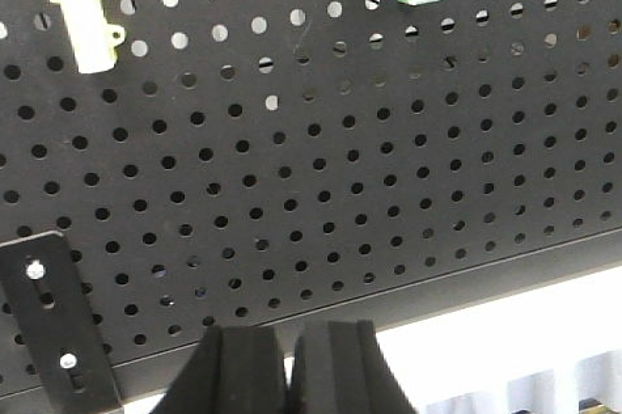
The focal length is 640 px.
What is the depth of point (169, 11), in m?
0.253
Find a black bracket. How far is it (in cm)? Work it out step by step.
Pixel: (36, 270)
Edges: (33, 359), (99, 338)
Apparent span = √((99 − 33)² + (359 − 338)²) = 69 px
Actual span ≈ 2.9 cm
Distance = focal length × actual span / apparent span = 640 × 2.9 / 69 = 26.9 cm
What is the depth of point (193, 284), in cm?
29.5
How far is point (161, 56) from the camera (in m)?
0.258
